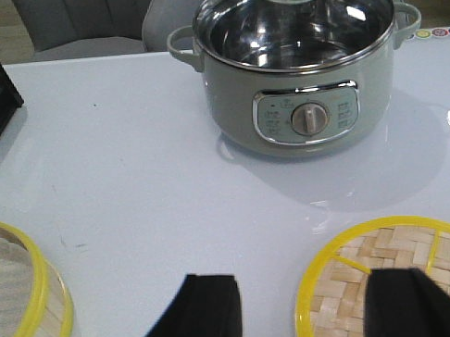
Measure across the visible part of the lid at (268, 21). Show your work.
Real size ~ 23.4 cm
Edges: (193, 21), (393, 21)
Size in pixels = 393 - 193 = 200 px
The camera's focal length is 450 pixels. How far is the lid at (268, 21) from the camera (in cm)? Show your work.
Distance = focal length * real size / size in pixels = 450 * 23.4 / 200 = 52.6 cm
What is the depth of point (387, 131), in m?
0.609
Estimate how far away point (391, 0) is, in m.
0.550
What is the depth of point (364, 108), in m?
0.530
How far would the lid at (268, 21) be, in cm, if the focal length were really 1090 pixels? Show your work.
Distance = focal length * real size / size in pixels = 1090 * 23.4 / 200 = 127.5 cm
